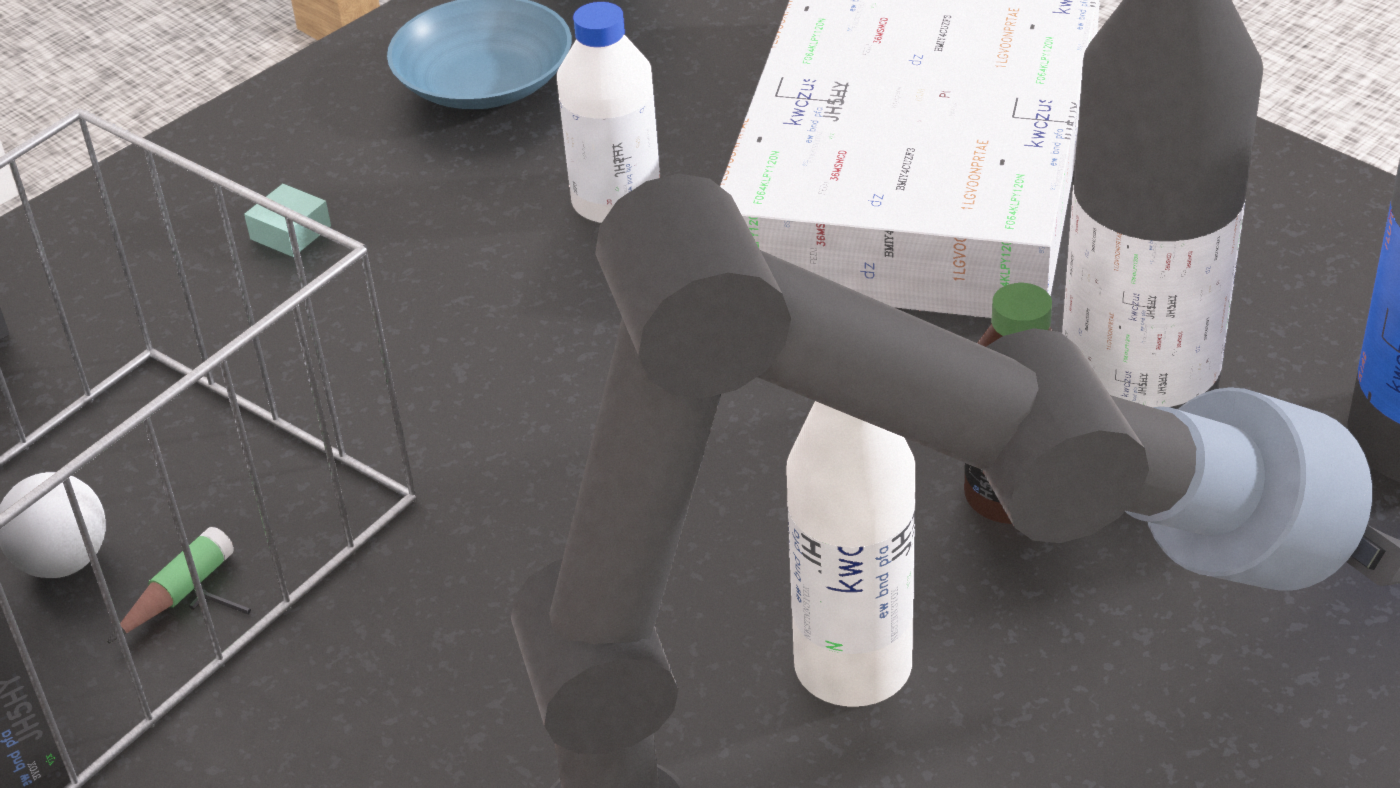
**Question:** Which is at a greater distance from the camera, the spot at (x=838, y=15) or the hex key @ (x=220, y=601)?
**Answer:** The spot at (x=838, y=15).

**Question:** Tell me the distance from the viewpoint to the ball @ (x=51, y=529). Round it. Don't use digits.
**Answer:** One hundred fifteen centimetres.

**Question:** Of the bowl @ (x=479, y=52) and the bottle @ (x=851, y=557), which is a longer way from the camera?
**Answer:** The bowl.

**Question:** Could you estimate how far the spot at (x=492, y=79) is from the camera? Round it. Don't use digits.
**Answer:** One hundred fifty-two centimetres.

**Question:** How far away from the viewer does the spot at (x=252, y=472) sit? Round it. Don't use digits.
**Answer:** One hundred ten centimetres.

